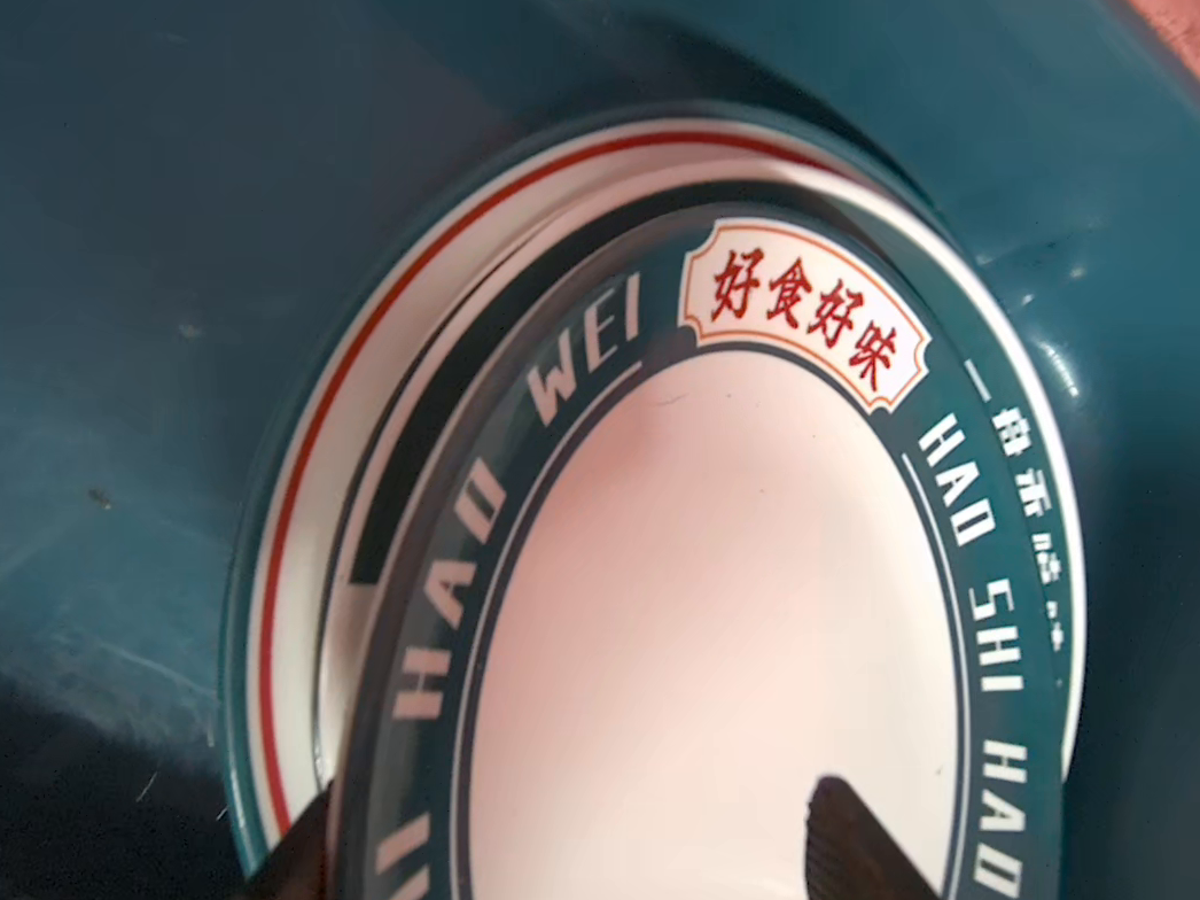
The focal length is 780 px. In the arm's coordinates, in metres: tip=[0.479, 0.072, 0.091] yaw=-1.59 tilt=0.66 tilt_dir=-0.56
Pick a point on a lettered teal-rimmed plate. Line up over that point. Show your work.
Lettered teal-rimmed plate: at (708, 594)
Spot straight below the gripper: (516, 758)
Gap right in the picture ≈ 0.043 m
Gap up in the picture ≈ 0.017 m
Picture right, in the arm's axes = (cos(yaw), sin(yaw)) = (cos(-1.59), sin(-1.59)) = (-0.019, -1.000)
Picture up, in the arm's axes = (-sin(yaw), cos(yaw)) = (1.000, -0.019)
Move = gap right × picture right + gap up × picture up = 0.043 × (-0.019, -1.000) + 0.017 × (1.000, -0.019) = (0.016, -0.043) m
Target = tip + move = (0.479, 0.072) + (0.016, -0.043) = (0.495, 0.029) m
Length of the move = √(0.016² + (-0.043)²) = 0.046 m
Lined up before the move (within 0.02 m)? 0.046 ≥ 0.02, so no
